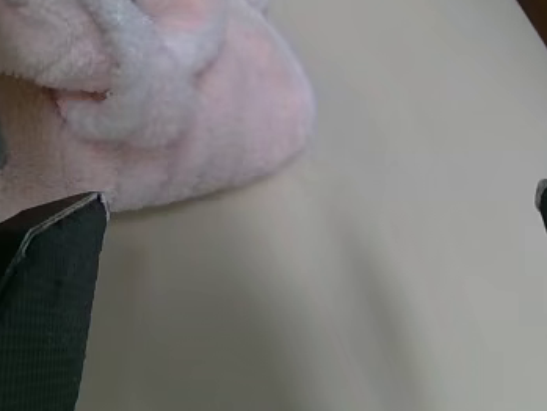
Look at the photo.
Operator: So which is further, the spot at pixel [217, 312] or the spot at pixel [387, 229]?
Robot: The spot at pixel [387, 229]
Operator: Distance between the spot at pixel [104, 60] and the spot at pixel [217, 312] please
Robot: 7 cm
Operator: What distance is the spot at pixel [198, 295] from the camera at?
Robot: 15 cm
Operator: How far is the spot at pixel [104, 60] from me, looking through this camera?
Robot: 9 cm
